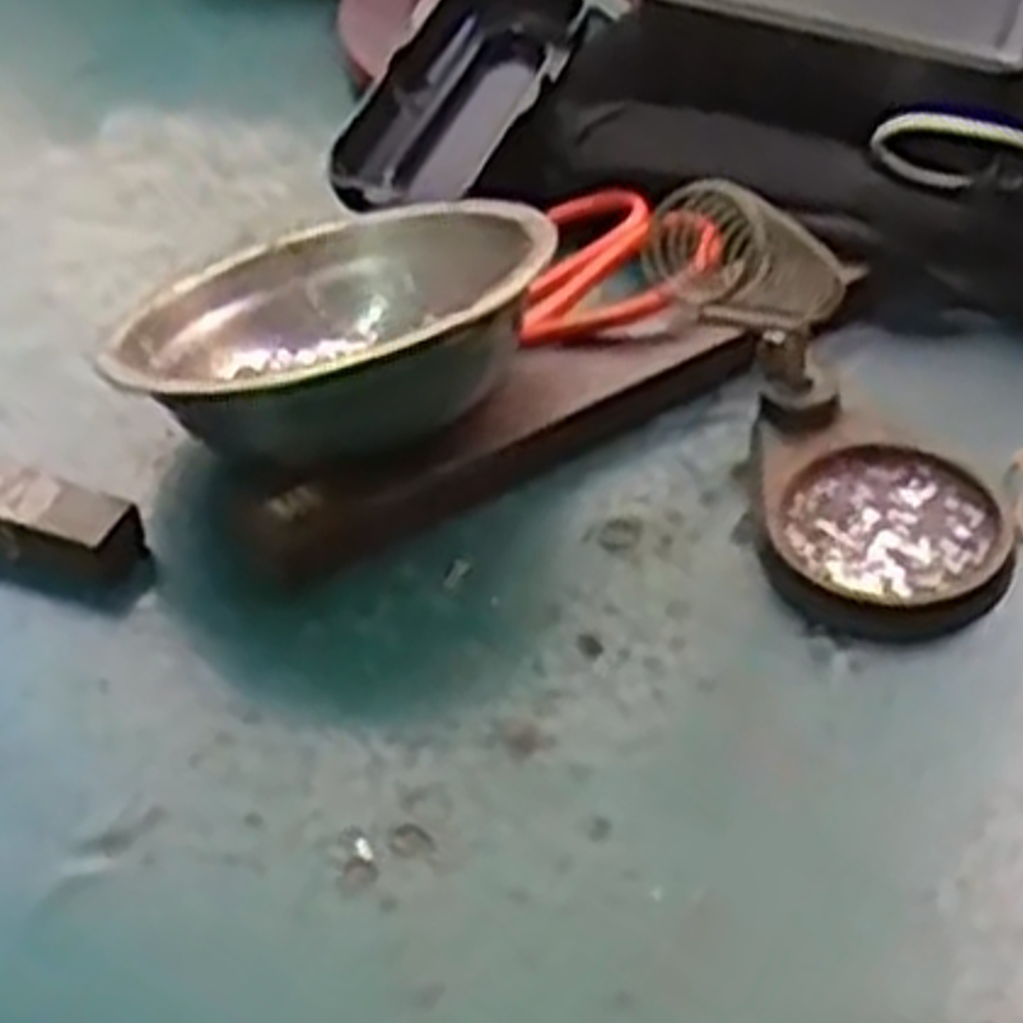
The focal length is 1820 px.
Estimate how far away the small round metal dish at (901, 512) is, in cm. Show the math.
Endpoints: (757, 528), (1016, 530)
Real size ~ 7.1 cm
Apparent size = sqrt((1016 - 757)**2 + (530 - 528)**2) = 259 px
Depth = focal length * real size / apparent size = 1820 * 7.1 / 259 = 49.9 cm
